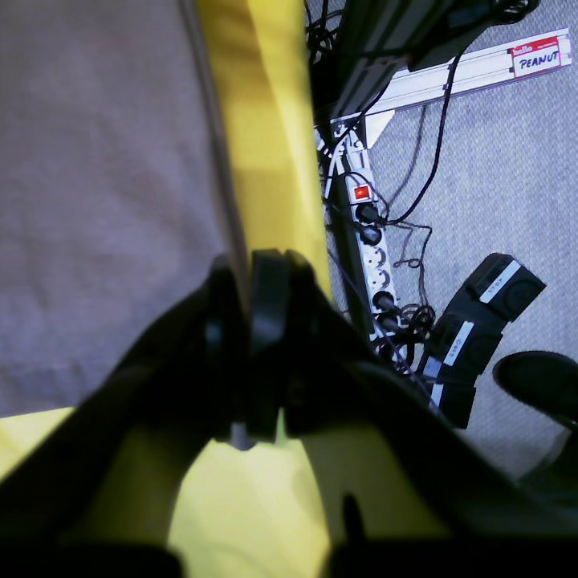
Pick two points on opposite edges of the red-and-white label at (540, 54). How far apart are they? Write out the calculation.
Real size ≈ 8.3 cm
Endpoints: (513, 62), (559, 50)
Apparent size = sqrt((559 - 513)^2 + (62 - 50)^2) = 48 px
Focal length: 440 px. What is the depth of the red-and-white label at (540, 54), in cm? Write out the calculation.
Depth = focal length * real size / apparent size = 440 * 8.3 / 48 = 76.1 cm
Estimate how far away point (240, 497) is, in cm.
18.4
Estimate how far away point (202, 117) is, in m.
0.155
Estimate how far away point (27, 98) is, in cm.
15.7
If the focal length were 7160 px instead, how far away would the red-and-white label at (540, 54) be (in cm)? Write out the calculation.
Depth = focal length * real size / apparent size = 7160 * 8.3 / 48 = 1238.1 cm
